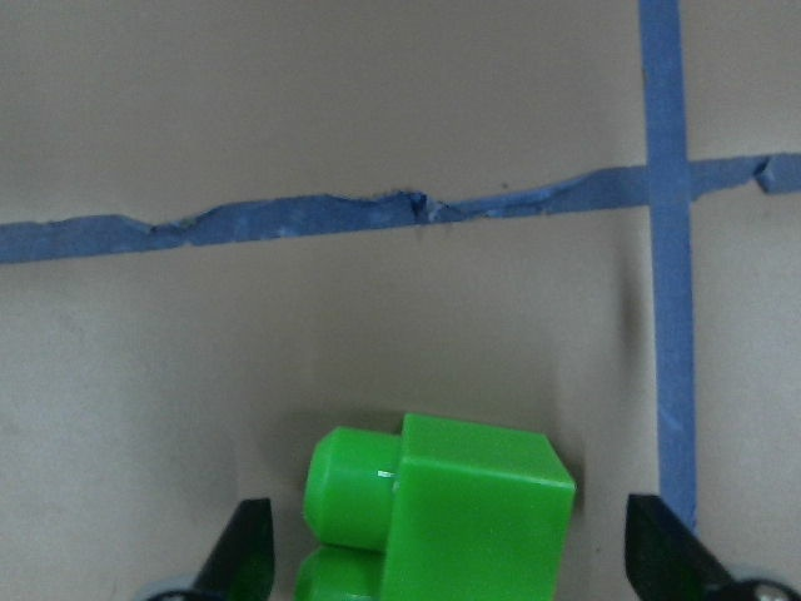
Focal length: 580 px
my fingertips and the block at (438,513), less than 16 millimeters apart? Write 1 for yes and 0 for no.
0
